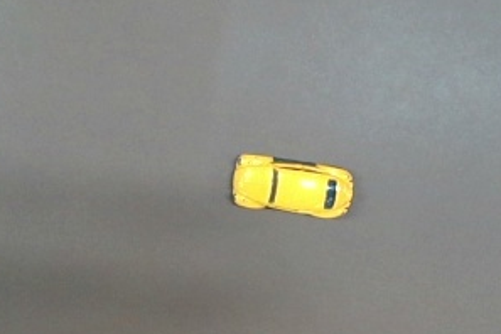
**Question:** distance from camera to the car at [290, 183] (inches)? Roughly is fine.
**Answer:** 22

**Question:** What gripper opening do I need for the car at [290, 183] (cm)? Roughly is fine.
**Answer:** 4

